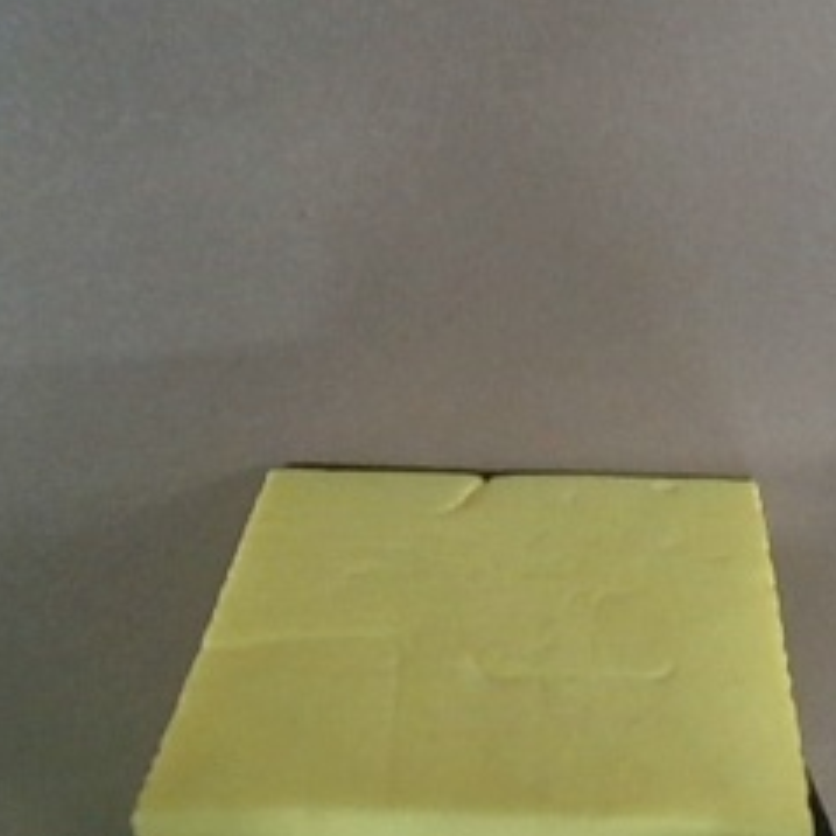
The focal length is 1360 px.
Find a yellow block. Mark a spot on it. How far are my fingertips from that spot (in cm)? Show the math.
Where the fingertips would meet: at (496, 799), depth: about 16.4 cm
Yellow block: at (473, 823), depth: about 11.9 cm
Forward = object depth - fingertip depth = 11.9 - 16.4 = -4.5 cm
Right of the fingertips: about 0.1 cm
Down from the fingertips: about -1.4 cm
Total distance = sqrt(forward^2 + right^2 + down^2) = sqrt((-4.5)^2 + 0.1^2 + (-1.4)^2) = 4.7 cm
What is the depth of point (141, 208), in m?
0.160
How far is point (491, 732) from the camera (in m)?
0.127
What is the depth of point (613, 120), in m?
0.155
